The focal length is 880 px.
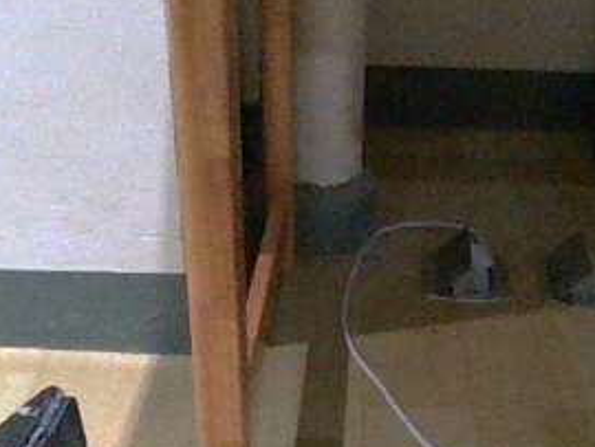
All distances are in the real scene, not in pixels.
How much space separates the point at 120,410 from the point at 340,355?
0.785 feet

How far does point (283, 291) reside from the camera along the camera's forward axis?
106.6 centimetres

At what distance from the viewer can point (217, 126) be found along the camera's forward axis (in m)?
0.565

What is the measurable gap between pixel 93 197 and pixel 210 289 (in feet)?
1.373

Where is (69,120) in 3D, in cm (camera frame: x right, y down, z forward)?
(-23.9, -10.9, 95.1)

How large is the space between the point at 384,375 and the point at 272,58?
0.361m

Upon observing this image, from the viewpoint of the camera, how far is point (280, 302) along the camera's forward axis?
1.050 meters

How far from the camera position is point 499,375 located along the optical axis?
930 millimetres

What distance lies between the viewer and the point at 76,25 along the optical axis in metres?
0.891

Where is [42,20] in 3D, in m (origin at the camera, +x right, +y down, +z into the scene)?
(-0.248, -0.198, 0.886)

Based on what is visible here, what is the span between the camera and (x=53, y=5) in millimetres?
877

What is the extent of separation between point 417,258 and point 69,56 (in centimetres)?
48.5

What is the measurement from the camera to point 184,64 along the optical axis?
54.4 cm

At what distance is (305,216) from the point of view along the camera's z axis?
1.108 m

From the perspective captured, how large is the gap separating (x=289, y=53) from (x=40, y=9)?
0.257 m

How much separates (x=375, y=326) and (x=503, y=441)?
8.38 inches

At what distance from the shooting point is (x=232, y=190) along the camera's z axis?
59.7cm

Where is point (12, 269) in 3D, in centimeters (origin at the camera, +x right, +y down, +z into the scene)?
(-32.5, 5.4, 103.3)
